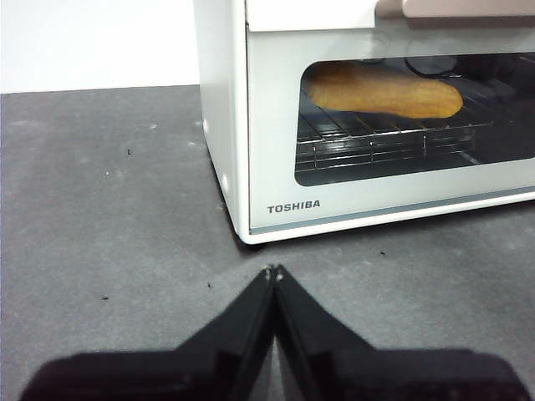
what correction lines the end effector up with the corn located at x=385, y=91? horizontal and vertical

Right: 0.075 metres, up: 0.050 metres

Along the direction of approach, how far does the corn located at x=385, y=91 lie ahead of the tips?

Roughly 0.162 metres

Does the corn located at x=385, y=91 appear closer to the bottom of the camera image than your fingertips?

No

